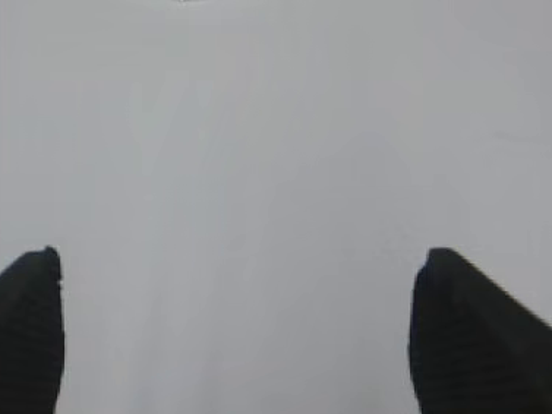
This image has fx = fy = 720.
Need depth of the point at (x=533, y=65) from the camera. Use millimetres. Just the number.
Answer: 434
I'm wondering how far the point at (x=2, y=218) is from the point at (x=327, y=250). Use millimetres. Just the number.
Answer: 175
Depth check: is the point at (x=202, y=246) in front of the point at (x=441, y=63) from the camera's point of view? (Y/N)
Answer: Y
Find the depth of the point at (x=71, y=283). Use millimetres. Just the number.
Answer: 365
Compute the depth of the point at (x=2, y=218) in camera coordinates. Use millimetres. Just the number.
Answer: 385
